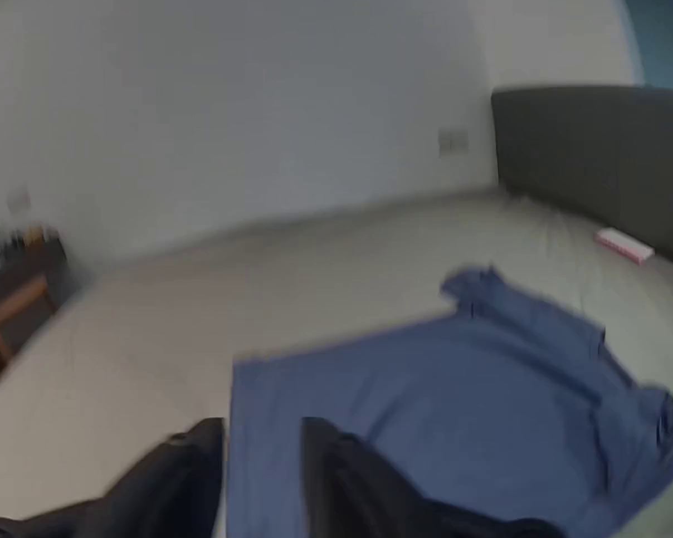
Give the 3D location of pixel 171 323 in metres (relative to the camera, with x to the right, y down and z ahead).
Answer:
(-0.390, 0.132, 0.674)

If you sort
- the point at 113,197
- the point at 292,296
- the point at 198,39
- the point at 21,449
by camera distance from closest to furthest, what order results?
the point at 21,449
the point at 292,296
the point at 198,39
the point at 113,197

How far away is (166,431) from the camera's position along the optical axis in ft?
1.276

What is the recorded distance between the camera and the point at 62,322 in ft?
2.402

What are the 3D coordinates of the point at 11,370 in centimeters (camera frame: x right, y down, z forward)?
(-87.1, 27.8, 50.9)

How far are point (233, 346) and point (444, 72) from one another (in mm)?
1463

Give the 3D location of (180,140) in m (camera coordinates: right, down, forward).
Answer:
(-0.636, -0.561, 1.159)

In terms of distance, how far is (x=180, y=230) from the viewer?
131.7 centimetres

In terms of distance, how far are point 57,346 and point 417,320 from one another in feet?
3.017

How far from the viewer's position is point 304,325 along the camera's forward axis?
624 millimetres

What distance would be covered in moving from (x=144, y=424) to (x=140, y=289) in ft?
1.986

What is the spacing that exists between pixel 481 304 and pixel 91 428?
0.767m

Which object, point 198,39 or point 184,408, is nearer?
point 184,408

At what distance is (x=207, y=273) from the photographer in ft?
3.017

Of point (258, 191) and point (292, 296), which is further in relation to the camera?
point (258, 191)

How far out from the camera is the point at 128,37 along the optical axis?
2.988ft

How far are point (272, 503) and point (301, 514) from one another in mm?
37

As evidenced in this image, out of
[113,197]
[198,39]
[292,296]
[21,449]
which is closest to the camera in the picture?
[21,449]

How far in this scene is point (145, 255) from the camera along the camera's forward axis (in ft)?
4.011

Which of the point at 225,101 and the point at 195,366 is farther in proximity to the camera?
the point at 225,101

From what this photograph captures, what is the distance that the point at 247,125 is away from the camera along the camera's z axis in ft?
3.947

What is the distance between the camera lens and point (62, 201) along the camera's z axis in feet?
3.638

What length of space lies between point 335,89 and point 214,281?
3.108ft
